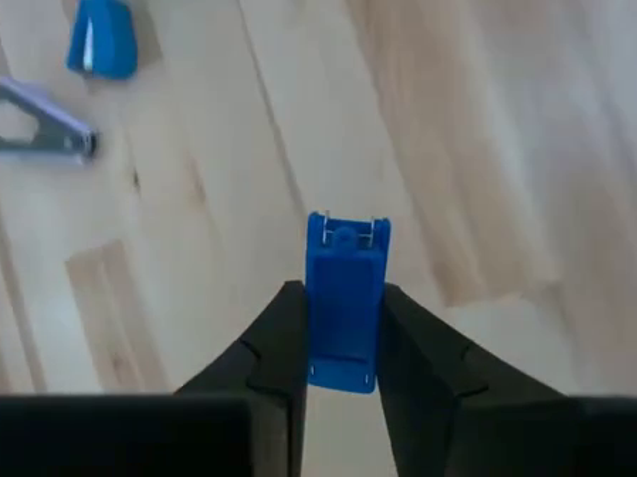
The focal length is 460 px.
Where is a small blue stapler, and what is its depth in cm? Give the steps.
Location: (348, 273)
Opposite edges: (333, 388), (350, 220)
Size in the image = √((350 - 333)² + (388 - 220)²) = 169 px
Physical size ≈ 3.7 cm
Distance = focal length · physical size / size in the image = 460 · 3.7 / 169 = 10.1 cm
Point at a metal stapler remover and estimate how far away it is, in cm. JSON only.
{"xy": [56, 134], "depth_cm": 22.5}
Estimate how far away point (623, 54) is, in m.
0.164
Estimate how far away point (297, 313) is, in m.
0.088
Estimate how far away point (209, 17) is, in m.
0.211
